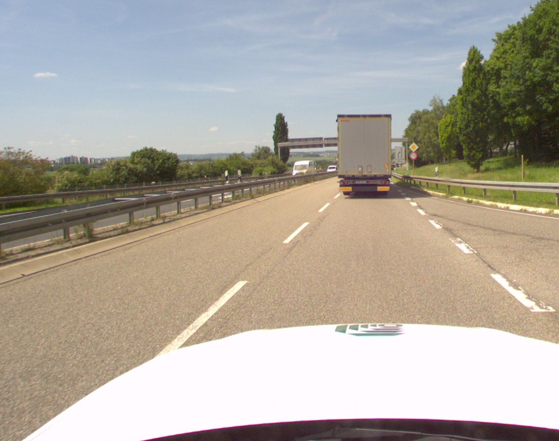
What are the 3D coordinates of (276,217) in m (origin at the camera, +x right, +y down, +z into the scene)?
(0.02, -0.11, 13.19)

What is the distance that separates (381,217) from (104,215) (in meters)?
7.21

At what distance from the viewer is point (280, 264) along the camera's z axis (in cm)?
678

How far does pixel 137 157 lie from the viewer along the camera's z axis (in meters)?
60.1

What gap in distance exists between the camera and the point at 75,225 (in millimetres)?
9154

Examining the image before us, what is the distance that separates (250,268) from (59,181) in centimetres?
4875

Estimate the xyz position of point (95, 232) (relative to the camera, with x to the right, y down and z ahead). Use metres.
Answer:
(-3.75, 0.19, 9.90)

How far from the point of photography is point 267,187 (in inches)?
943

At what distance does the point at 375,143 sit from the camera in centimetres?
1833

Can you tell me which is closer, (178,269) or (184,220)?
(178,269)

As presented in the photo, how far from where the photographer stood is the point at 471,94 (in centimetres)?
2888

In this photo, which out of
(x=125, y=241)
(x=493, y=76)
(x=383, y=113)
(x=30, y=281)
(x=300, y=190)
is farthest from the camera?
(x=493, y=76)

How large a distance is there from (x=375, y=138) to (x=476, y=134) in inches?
612

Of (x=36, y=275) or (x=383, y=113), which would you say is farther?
(x=383, y=113)

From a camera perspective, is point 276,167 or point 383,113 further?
point 276,167

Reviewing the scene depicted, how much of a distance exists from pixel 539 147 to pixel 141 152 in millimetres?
49980

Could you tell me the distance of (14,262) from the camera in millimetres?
7478

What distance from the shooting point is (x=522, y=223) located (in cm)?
967

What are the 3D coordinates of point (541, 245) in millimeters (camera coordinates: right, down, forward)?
(4842, 515, 7029)

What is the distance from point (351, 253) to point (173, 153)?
58.6 meters

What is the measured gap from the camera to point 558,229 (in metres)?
8.58

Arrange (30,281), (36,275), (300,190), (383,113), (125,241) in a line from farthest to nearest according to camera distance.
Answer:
(300,190) → (383,113) → (125,241) → (36,275) → (30,281)

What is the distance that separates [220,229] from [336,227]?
2.89 m
